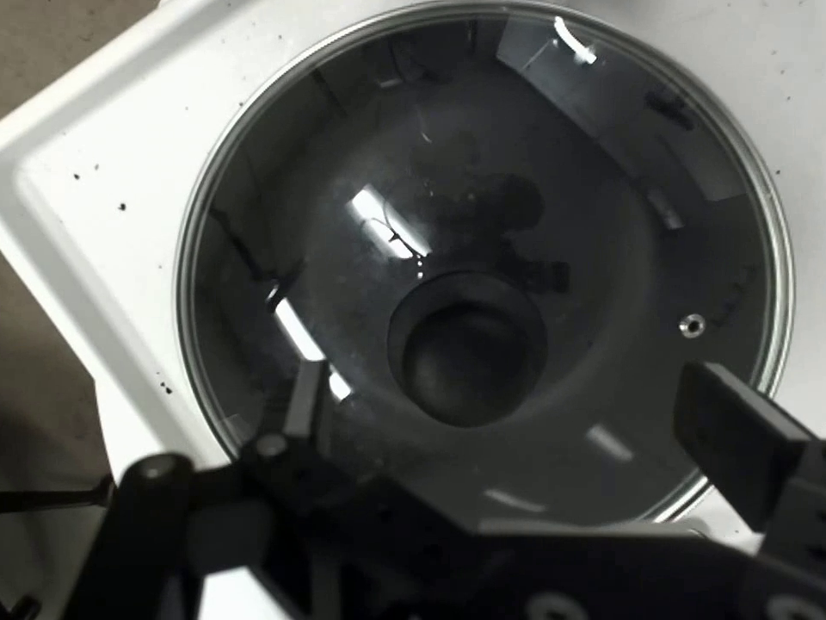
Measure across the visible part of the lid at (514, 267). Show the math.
True span ≈ 24.8 cm
Edges: (206, 172), (783, 351)
Apparent span = √((783 − 206)² + (351 − 172)²) = 604 px
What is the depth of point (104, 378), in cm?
39.2
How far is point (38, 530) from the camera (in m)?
1.369
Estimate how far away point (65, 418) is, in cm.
130.1
